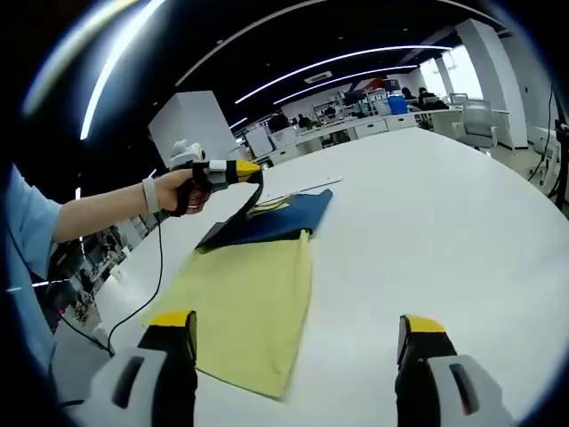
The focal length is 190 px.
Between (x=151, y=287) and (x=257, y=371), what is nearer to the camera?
(x=257, y=371)

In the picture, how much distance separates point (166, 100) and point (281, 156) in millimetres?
2357

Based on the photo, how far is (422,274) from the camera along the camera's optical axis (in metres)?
0.152

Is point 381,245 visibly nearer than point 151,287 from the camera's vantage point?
Yes

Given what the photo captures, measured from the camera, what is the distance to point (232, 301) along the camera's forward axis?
0.741 feet

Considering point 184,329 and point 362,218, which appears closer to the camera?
point 184,329

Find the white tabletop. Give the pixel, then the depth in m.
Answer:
(427, 231), 0.196 m

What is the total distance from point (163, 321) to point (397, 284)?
19.3 centimetres

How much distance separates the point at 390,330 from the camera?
0.122 meters

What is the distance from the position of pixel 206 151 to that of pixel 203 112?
85.1cm

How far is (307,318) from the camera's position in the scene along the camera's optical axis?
0.560ft

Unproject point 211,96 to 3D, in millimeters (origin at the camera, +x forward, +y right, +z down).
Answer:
(2798, -1646, -2573)

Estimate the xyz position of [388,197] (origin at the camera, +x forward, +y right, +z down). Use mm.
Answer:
(303, 168, -50)

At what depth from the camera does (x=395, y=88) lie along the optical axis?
335.9 centimetres

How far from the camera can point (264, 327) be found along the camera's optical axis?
17.4 cm

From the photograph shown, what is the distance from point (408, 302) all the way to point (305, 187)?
42.8cm

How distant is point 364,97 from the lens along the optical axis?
14.800 ft

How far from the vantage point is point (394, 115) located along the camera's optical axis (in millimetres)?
1859
